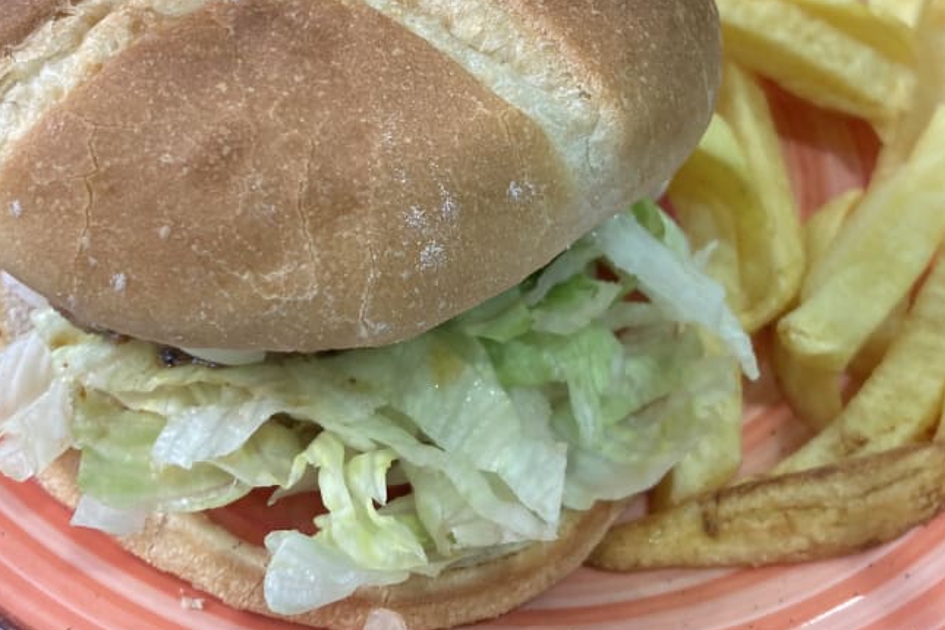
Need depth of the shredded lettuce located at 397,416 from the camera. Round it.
23 centimeters
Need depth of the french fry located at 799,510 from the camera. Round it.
24 centimeters
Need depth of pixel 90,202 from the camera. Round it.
21 centimeters
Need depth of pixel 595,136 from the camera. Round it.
22 centimeters
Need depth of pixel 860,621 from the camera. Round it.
23 centimeters
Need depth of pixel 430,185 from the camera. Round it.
21 centimeters
